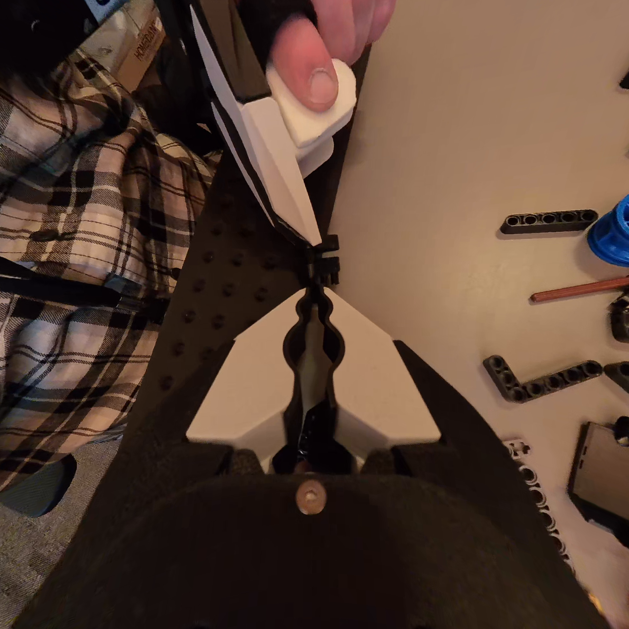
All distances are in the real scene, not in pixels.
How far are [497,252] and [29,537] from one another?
71.38 inches

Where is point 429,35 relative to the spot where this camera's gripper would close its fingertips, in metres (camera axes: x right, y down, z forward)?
(0.089, -0.202, 0.053)

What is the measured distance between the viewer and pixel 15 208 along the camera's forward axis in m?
0.147

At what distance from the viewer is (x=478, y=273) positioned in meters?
0.148

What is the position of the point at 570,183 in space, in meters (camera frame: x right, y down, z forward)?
(0.142, -0.073, 0.147)

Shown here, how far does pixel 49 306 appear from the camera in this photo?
14.7 cm

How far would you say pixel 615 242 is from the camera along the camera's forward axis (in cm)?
12.4

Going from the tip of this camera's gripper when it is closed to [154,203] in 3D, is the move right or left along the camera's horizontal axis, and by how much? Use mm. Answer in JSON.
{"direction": "left", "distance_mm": 124}

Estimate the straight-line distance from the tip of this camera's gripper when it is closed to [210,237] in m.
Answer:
0.091

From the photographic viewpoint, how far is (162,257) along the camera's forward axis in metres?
0.204

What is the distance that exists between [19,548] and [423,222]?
1845 millimetres

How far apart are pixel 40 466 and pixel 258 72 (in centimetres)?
30.6

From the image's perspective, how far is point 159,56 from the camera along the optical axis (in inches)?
17.33

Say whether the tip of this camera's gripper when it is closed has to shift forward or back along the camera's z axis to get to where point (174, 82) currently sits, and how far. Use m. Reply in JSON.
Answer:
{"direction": "forward", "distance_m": 0.266}

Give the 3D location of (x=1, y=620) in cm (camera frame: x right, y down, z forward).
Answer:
(-119.8, 117.1, 101.0)

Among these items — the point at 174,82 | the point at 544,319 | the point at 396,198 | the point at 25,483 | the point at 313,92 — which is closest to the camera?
the point at 313,92

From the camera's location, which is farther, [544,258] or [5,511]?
[5,511]

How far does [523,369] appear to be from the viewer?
0.130m

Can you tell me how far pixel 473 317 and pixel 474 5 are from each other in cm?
24.6

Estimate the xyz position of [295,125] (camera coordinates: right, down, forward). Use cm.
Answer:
(-0.8, -8.5, 11.9)

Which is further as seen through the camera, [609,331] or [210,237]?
[210,237]

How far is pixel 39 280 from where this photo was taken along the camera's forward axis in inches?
5.54

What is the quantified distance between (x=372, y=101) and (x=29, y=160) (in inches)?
8.84

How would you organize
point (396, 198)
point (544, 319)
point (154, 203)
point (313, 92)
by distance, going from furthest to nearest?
point (154, 203) > point (396, 198) > point (544, 319) > point (313, 92)

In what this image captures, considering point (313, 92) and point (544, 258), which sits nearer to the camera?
point (313, 92)

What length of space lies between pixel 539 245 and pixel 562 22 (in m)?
0.166

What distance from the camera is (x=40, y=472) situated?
0.991 feet
